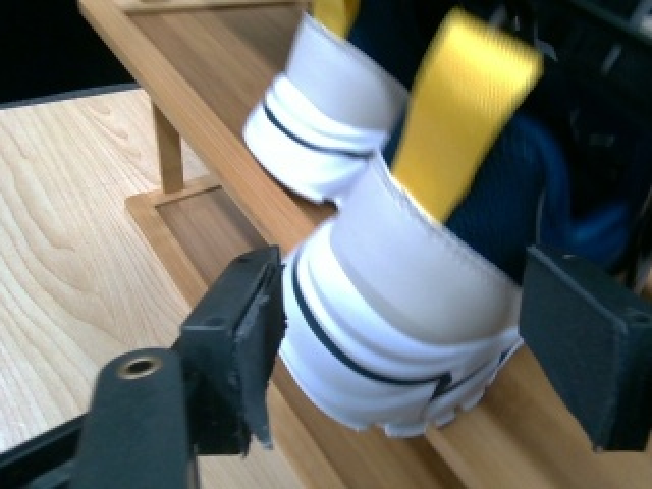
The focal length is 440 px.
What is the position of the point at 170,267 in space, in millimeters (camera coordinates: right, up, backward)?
(-136, -21, -403)

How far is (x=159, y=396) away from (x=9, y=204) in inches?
17.87

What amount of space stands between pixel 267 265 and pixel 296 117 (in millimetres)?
123

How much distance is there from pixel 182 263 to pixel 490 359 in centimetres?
31.8

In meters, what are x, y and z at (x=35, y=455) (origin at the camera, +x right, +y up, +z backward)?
(-0.038, -0.028, -0.062)

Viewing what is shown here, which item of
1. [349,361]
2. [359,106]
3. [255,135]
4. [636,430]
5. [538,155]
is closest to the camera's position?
[636,430]

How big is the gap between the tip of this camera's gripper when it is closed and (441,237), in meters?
0.026

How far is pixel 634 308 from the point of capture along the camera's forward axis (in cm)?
6.8

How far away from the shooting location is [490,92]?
11.6 cm

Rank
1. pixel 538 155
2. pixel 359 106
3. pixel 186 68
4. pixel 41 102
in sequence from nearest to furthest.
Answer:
pixel 538 155, pixel 359 106, pixel 186 68, pixel 41 102

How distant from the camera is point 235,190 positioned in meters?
0.216

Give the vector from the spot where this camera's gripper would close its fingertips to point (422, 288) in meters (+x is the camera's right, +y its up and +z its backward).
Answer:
(0.011, -0.007, -0.023)

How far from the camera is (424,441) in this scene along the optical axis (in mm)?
333

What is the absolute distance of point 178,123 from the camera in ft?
0.803

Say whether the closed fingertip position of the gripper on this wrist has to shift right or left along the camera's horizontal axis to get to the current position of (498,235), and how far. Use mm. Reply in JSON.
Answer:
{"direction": "right", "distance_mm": 33}

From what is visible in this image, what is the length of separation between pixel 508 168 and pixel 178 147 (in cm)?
35.2

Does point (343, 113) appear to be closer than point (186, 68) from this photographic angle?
Yes

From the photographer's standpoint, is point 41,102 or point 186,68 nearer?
point 186,68

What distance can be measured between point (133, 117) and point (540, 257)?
54.1 cm

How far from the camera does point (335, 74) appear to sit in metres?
0.187

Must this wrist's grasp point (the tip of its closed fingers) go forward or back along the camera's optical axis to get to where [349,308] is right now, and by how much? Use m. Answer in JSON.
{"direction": "forward", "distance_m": 0.033}

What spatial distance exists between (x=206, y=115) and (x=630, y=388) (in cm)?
23.3

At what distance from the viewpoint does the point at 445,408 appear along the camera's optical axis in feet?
0.506

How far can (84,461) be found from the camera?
0.171 feet

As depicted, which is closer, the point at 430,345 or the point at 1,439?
the point at 430,345

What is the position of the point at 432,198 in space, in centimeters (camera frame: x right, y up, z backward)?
(3.3, 1.4, -13.2)

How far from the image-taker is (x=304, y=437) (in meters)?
0.324
